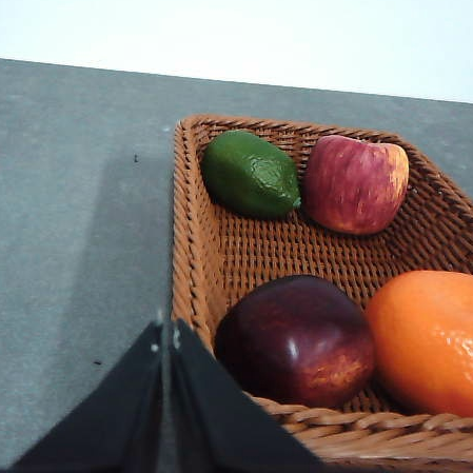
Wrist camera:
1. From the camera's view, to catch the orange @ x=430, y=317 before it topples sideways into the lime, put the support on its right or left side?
left
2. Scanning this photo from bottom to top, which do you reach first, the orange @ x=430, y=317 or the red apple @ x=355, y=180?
the orange
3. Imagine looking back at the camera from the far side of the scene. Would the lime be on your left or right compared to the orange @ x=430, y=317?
right
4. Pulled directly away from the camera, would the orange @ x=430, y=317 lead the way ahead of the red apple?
no
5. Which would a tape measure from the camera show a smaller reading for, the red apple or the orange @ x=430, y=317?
the orange
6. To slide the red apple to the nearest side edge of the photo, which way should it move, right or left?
right
